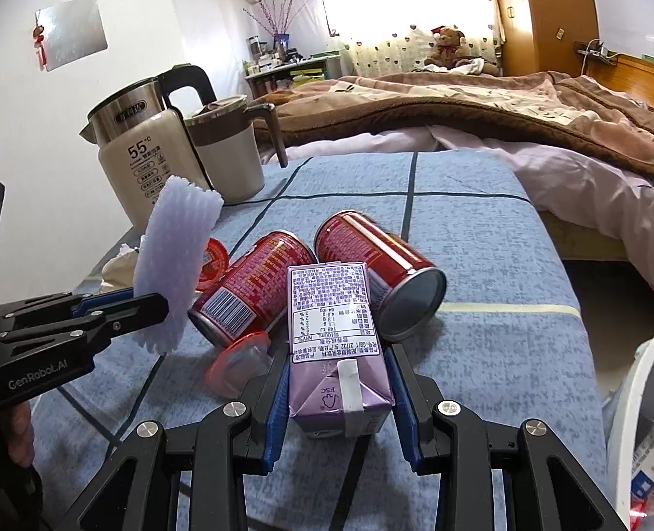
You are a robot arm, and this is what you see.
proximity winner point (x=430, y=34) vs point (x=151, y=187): Point (x=151, y=187).
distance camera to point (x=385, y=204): 29.3 centimeters.
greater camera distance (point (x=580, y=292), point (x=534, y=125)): Point (x=580, y=292).
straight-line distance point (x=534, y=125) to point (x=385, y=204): 43.0 centimeters.
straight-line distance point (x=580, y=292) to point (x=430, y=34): 243.0 centimeters.
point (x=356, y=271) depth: 13.0 centimeters.
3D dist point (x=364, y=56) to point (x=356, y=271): 269.3 centimeters.
